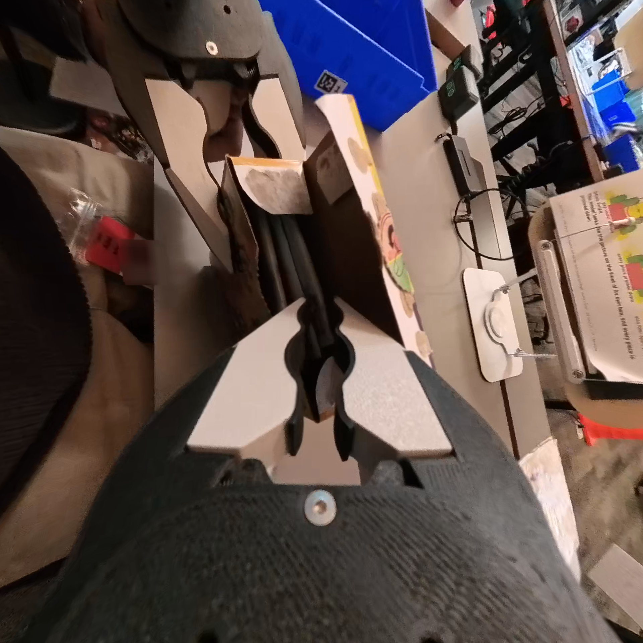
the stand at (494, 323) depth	533 mm
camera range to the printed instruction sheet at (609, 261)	368 mm
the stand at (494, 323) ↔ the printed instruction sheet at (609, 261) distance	193 mm
